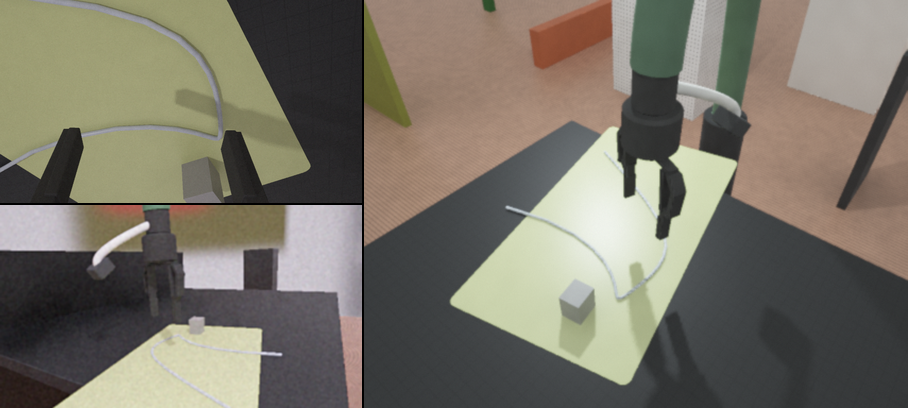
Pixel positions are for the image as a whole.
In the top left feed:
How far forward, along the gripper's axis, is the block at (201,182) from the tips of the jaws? 1.7 in
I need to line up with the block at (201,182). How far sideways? 1.7 in right
